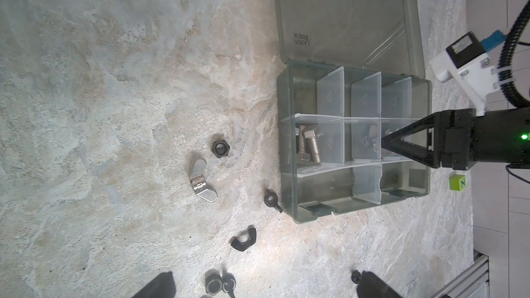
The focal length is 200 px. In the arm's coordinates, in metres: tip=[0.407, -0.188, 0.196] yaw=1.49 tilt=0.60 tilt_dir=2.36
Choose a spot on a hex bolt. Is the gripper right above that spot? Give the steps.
Hex bolt: at (310, 136)
Going straight down, the gripper lands at: (208, 206)
Error right in the image ≈ 0.134 m
Error up in the image ≈ 0.089 m
Image right, in the arm's axes = (cos(yaw), sin(yaw)) = (cos(1.49), sin(1.49)) = (0.081, 0.997)
Image up, in the arm's axes = (-sin(yaw), cos(yaw)) = (-0.997, 0.081)
Move = error right * image right + error up * image up = 0.134 * (0.081, 0.997) + 0.089 * (-0.997, 0.081) = (-0.078, 0.141) m
New position = tip + move = (0.407, -0.188) + (-0.078, 0.141) = (0.329, -0.047) m
Length of the move = sqrt((-0.078)^2 + 0.141^2) = 0.161 m
Lined up (within 0.02 m)? 0.161 >= 0.02, so no
